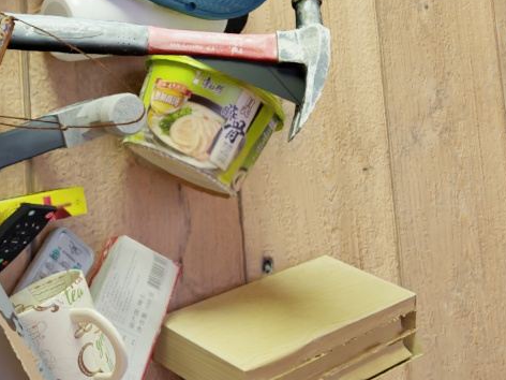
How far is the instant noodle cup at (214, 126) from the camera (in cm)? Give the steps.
Opposite edges: (146, 60), (283, 122)
Actual span ~ 14.3 cm
Apparent span = sqrt((283 - 146)**2 + (122 - 60)**2) = 150 px
Focal length ~ 980 px
Depth = focal length * actual span / apparent span = 980 * 14.3 / 150 = 93.4 cm
